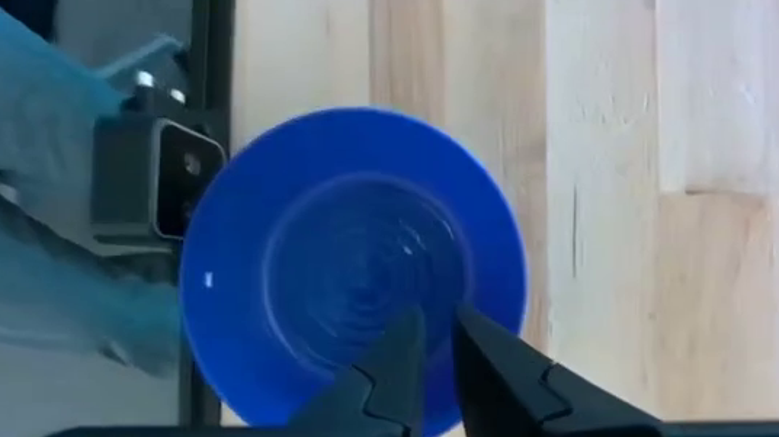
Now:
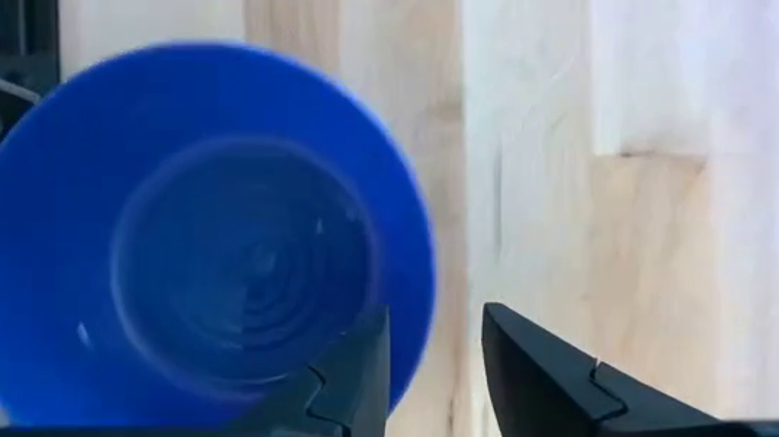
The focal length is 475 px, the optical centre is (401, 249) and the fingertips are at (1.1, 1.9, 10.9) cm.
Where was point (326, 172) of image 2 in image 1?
[433, 201]
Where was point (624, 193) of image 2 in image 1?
[688, 225]
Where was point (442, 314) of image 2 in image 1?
[528, 324]
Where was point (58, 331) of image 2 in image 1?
[232, 323]
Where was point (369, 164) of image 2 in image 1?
[473, 197]
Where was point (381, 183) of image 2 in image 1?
[482, 212]
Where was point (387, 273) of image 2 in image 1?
[480, 286]
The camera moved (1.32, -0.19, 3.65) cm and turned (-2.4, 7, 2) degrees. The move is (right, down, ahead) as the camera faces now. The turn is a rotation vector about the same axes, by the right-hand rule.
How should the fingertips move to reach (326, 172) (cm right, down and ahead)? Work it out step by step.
Same point in image 1: (433, 201)
Lens distortion: small
Without the rotation = (433, 201) rotated by (2.4, -7, -2) degrees = (373, 181)
Shift in x = 373 − 326 = 47 px
Pixels from centre = 373 − 401 = -28 px
Depth = (focal length × move right − pixels from centre × move ahead) / shift = (475 × 1.32 − (-28) × 3.65) / 47 = (627 − (-102.2)) / 47 = 729.2 / 47 = 15.5 cm
Right of the camera = (x − centre x) × depth / focal length = (326 − 401) × 15.5 / 475 = -2.4 cm
Down from the camera = (y − centre y) × depth / focal length = (172 − 249) × 15.5 / 475 = -2.5 cm
Offset = (right, down, depth) − fingertips = (-2.4, -2.5, 15.5) − (1.1, 1.9, 10.9) = (-3.5, -4.4, 4.6) cm
Between the fingers? no
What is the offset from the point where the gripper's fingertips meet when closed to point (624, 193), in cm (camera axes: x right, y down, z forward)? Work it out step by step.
Same point in image 1: (688, 225)
Lens distortion: small, but the point shifts too little to triangulate reliably
Estimated depth ≈ 16.8 cm
Right of the camera = (x − centre x) × depth / focal length = (624 − 401) × 16.8 / 475 = 7.9 cm
Down from the camera = (y − centre y) × depth / focal length = (193 − 249) × 16.8 / 475 = -2.0 cm
Offset = (right, down, depth) − fingertips = (7.9, -2.0, 16.8) − (1.1, 1.9, 10.9) = (6.8, -3.9, 5.9) cm
Between the fingers? no
